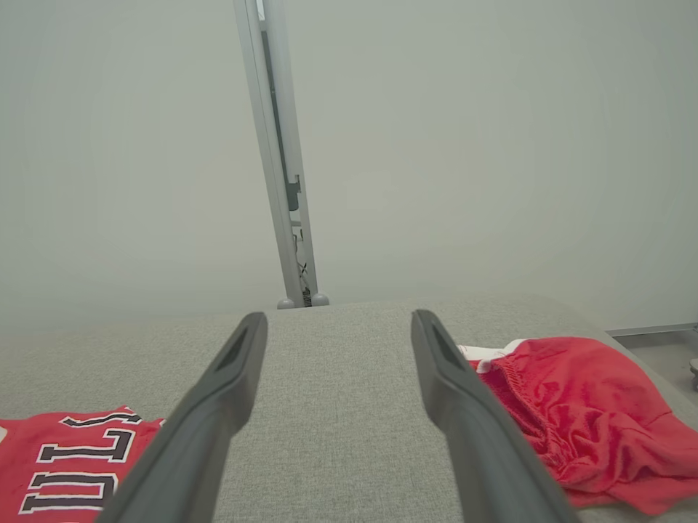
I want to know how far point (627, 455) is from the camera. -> 8.3 in.
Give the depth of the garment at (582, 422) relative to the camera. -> 9.0 in.
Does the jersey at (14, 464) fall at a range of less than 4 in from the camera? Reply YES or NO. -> NO.
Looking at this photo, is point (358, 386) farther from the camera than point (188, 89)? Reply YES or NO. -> NO.
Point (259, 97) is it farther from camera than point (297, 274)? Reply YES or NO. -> NO.
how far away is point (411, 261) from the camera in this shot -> 30.5 in.
